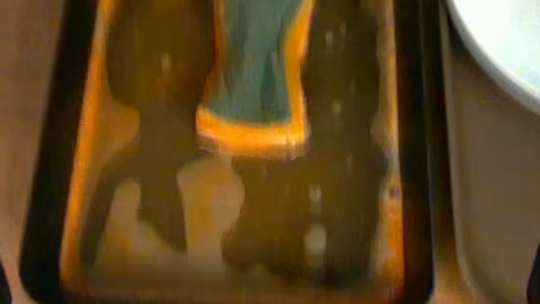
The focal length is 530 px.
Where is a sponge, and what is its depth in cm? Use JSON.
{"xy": [250, 120], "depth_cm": 28.0}
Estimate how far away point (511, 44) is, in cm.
30.7
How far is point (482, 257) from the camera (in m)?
0.273
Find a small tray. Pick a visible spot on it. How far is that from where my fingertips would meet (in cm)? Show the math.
Where the fingertips would meet: pixel (266, 274), depth: about 9.5 cm
Small tray: pixel (178, 231), depth: about 27.8 cm
Ahead = object depth - fingertip depth = 27.8 - 9.5 = 18.3 cm
Right of the fingertips: about -4.8 cm
Down from the fingertips: about 4.2 cm
Total distance = sqrt(ahead^2 + right^2 + down^2) = sqrt(18.3^2 + (-4.8)^2 + 4.2^2) = 19.4 cm
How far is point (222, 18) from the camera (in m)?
0.296
